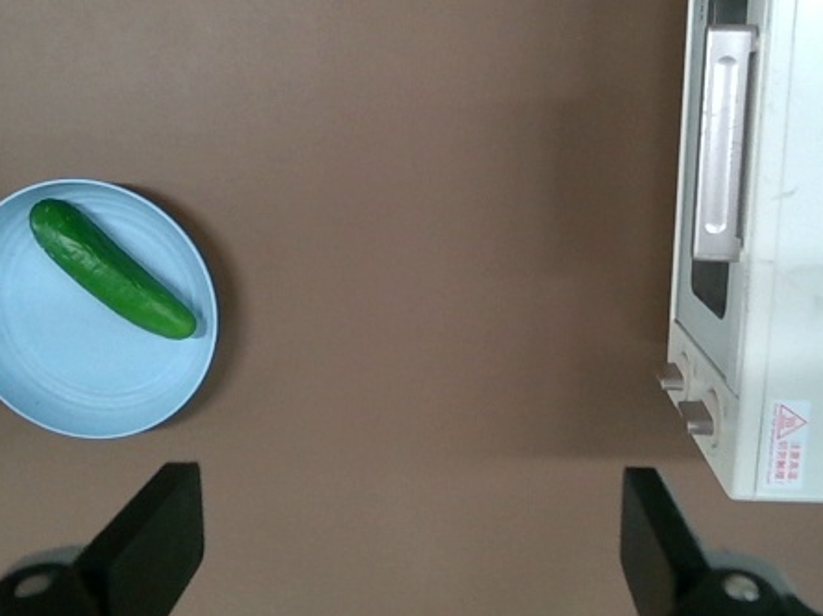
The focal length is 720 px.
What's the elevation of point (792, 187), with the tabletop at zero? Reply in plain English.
Measured up from the tabletop, point (792, 187) is at 0.212 m.

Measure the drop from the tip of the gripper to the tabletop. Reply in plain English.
To bring its tips level with the tabletop, the hand must descend 0.456 m.

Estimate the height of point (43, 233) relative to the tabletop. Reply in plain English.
Relative to the tabletop, the height of point (43, 233) is 0.035 m.

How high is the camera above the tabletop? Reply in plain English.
The camera is 0.601 m above the tabletop.

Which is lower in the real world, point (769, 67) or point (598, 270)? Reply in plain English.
The one that's lower is point (598, 270).

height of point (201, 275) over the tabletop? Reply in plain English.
Point (201, 275) is 0.017 m above the tabletop.

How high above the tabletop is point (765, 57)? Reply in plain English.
Measured up from the tabletop, point (765, 57) is at 0.208 m.

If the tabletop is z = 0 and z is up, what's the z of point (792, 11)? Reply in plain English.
Point (792, 11) is 0.211 m above the tabletop.

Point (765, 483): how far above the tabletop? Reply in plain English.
Point (765, 483) is 0.209 m above the tabletop.

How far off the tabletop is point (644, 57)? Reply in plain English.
Measured up from the tabletop, point (644, 57) is at 0.000 m.

